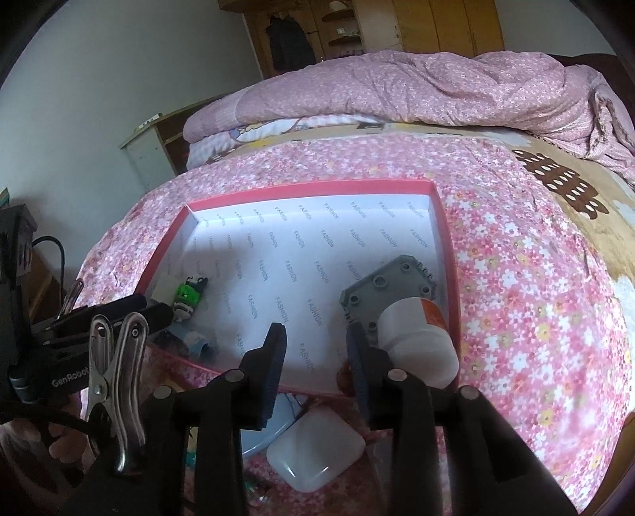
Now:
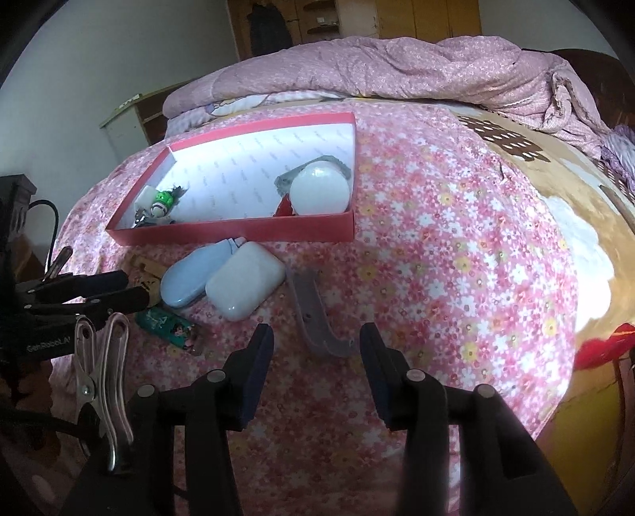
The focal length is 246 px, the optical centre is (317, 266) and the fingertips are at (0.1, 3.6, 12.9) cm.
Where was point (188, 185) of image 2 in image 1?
[217, 272]
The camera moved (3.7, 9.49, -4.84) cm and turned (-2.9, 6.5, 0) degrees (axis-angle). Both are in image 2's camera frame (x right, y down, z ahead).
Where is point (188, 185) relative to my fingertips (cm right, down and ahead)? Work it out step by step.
In image 1: (217, 272)
Lens distortion: too large to triangulate
Depth ~ 26.5 cm
Right of the camera ~ -16.2 cm
Down from the camera ~ -10.1 cm
Offset = (right, down, depth) - fingertips = (-16.2, -10.1, 26.5) - (0.1, 3.6, 12.9) = (-16.3, -13.7, 13.6) cm
Between the fingers? no
